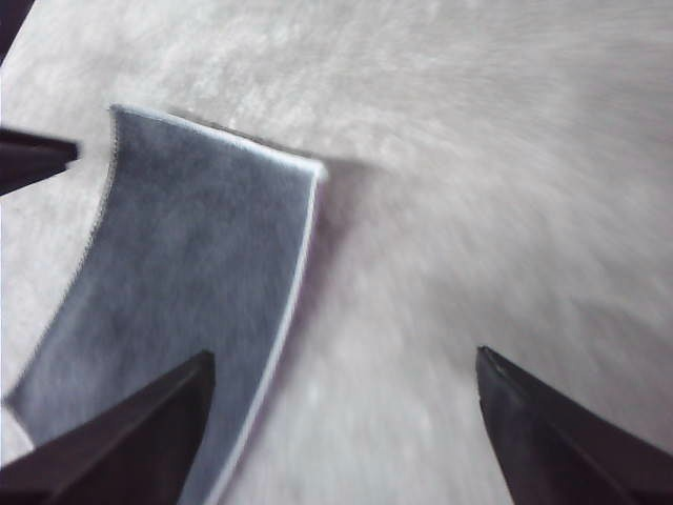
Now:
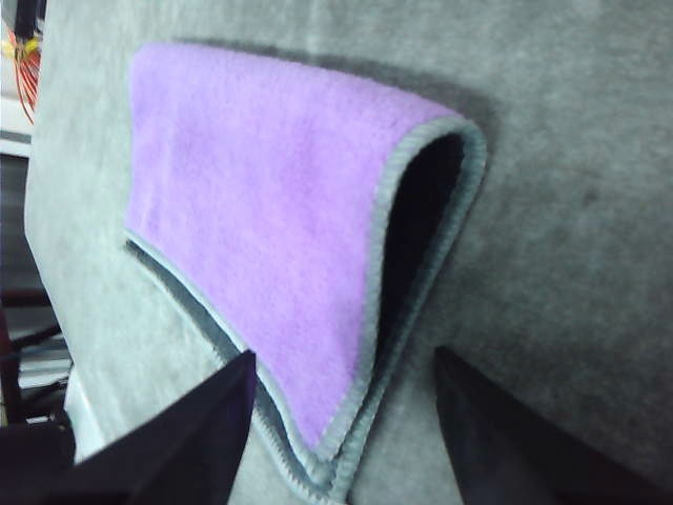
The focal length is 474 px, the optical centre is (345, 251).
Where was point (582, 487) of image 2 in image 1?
on the gripper
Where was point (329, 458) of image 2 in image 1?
out of view
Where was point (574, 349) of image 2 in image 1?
out of view
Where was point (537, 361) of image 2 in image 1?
out of view
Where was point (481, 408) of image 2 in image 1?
on the gripper
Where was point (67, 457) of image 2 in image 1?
out of view
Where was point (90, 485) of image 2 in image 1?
on the gripper
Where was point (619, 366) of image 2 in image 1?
out of view
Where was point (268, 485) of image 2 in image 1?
out of view
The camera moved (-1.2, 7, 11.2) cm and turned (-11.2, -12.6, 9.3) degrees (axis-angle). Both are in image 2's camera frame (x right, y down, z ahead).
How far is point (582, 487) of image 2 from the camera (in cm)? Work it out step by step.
In image 1: it moves with the camera, so can't triangulate
Depth by eye ~ 6.8 cm
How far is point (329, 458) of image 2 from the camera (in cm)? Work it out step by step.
In image 1: out of view, so can't triangulate
Depth by eye ~ 13.4 cm
